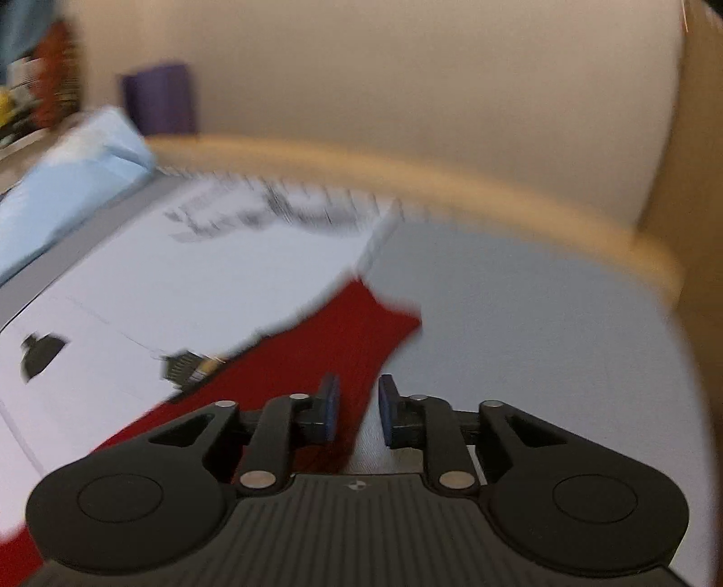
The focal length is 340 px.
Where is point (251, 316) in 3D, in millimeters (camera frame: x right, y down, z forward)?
(-88, 10, 269)

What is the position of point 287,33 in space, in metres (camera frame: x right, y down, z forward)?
(-0.189, -0.715, 0.667)

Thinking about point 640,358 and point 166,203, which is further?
point 166,203

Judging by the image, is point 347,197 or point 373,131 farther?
point 373,131

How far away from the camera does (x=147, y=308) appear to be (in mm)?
268

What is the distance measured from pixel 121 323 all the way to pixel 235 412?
0.797ft

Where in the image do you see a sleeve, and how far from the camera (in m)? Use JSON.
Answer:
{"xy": [361, 325], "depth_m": 0.259}

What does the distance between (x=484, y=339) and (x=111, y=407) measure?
29.1cm

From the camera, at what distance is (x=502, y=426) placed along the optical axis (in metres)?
0.078

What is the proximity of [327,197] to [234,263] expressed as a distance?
7.25 inches

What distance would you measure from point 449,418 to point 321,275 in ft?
0.801

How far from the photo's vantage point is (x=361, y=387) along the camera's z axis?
0.217m

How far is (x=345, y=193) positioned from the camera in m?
0.457

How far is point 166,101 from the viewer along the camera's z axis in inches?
30.54

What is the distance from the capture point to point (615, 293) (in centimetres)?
32.3

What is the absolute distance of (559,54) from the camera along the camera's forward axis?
49.7cm

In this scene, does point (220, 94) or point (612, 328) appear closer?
point (612, 328)

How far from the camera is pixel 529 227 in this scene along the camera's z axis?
1.324 feet
